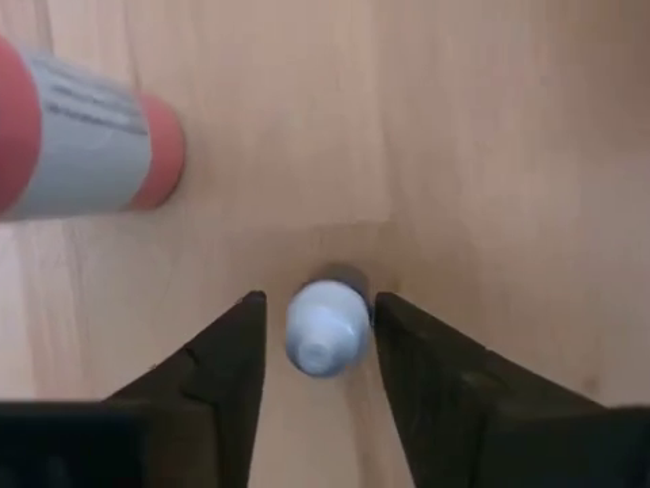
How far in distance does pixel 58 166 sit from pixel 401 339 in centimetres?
7.6

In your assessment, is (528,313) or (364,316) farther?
(528,313)

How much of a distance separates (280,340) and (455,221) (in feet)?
0.191

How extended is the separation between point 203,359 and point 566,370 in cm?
9.6

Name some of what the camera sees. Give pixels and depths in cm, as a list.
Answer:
- larger red bottle (16, 129): 6.9 cm
- white-capped bottle (328, 327): 8.7 cm

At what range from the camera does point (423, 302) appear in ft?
0.398

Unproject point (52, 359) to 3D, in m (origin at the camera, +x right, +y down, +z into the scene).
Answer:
(-0.091, 0.039, 0.138)

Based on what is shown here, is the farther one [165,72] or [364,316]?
[165,72]

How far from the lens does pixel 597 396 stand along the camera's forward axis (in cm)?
11.8

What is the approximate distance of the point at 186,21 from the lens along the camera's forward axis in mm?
121

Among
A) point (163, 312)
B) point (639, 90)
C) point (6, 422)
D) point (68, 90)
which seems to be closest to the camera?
point (6, 422)

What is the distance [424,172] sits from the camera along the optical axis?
0.118 metres

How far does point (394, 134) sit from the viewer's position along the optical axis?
117 millimetres

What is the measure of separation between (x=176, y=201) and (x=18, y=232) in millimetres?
58

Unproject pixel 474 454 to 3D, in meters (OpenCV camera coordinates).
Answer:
(0.022, 0.031, 0.066)

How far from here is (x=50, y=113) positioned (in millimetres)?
77

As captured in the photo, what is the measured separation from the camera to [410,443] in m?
0.089

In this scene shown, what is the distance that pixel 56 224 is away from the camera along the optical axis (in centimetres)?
13.3
